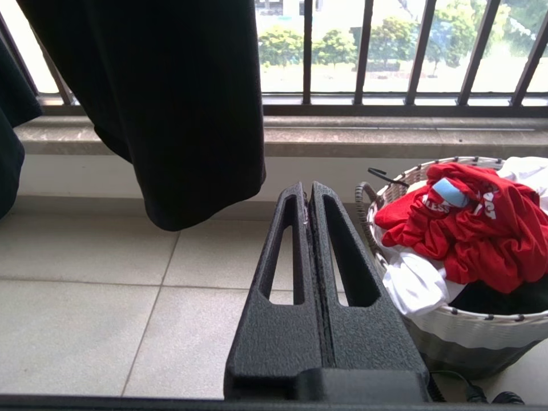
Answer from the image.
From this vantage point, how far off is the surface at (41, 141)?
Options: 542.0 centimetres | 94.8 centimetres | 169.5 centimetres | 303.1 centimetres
94.8 centimetres
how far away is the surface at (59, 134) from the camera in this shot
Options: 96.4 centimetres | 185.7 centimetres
96.4 centimetres
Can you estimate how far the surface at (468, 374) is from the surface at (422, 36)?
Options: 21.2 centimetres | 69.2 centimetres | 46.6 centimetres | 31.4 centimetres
69.2 centimetres
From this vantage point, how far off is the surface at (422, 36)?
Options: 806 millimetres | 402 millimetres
806 millimetres
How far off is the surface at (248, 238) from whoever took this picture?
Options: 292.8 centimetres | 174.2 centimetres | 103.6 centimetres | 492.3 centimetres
103.6 centimetres
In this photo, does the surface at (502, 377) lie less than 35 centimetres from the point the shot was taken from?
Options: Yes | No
No
